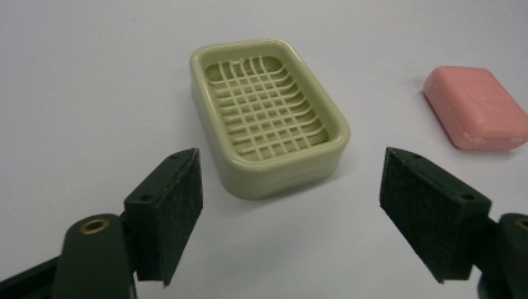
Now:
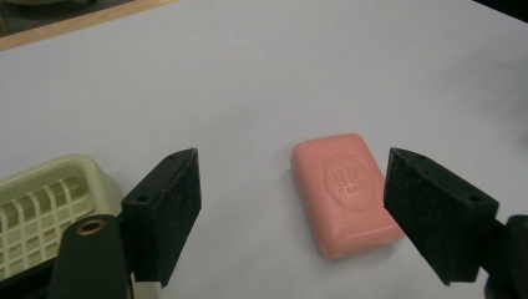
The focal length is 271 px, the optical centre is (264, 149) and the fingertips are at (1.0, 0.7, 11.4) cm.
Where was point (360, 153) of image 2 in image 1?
[491, 80]
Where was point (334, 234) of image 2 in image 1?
[478, 124]
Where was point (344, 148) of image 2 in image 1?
[478, 75]
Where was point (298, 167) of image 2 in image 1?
[439, 82]
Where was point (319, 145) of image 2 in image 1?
[457, 69]
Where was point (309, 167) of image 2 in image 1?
[452, 81]
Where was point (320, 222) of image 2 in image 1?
[465, 116]
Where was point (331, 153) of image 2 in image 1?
[469, 76]
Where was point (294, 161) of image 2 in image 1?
[434, 79]
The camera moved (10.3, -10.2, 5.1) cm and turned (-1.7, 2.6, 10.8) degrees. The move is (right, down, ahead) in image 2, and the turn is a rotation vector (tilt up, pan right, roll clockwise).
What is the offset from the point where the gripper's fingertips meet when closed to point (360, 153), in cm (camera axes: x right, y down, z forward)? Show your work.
Same point in image 1: (491, 80)
Lens distortion: small
Without the rotation = (491, 80) rotated by (1.7, -2.6, -10.8) degrees = (456, 35)
Shift in y = 35 − 153 = -118 px
Pixels from centre = 35 − 149 = -114 px
Depth = (focal length × move down − pixels from centre × move ahead) ÷ shift = (271 × (-10.2) − (-114) × 5.1) ÷ (-118) = (-2764.2 − (-581.4)) ÷ (-118) = -2182.8 ÷ (-118) = 18.5 cm
Right of the camera = (x − centre x) × depth ÷ focal length = (360 − 264) × 18.5 ÷ 271 = 6.6 cm
Down from the camera = (y − centre y) × depth ÷ focal length = (153 − 149) × 18.5 ÷ 271 = 0.3 cm
Offset = (right, down, depth) − fingertips = (6.6, 0.3, 18.5) − (1.0, 0.7, 11.4) = (5.6, -0.4, 7.1) cm
Between the fingers? no
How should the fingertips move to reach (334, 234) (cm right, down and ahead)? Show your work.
Same point in image 1: (478, 124)
Lens distortion: small
Without the rotation = (478, 124) rotated by (1.7, -2.6, -10.8) degrees = (451, 79)
Shift in y = 79 − 234 = -155 px
Pixels from centre = 79 − 149 = -70 px
Depth = (focal length × move down − pixels from centre × move ahead) ÷ shift = (271 × (-10.2) − (-70) × 5.1) ÷ (-155) = (-2764.2 − (-357)) ÷ (-155) = -2407.2 ÷ (-155) = 15.5 cm
Right of the camera = (x − centre x) × depth ÷ focal length = (334 − 264) × 15.5 ÷ 271 = 4.0 cm
Down from the camera = (y − centre y) × depth ÷ focal length = (234 − 149) × 15.5 ÷ 271 = 4.9 cm
Offset = (right, down, depth) − fingertips = (4.0, 4.9, 15.5) − (1.0, 0.7, 11.4) = (3.0, 4.2, 4.1) cm
Between the fingers? no
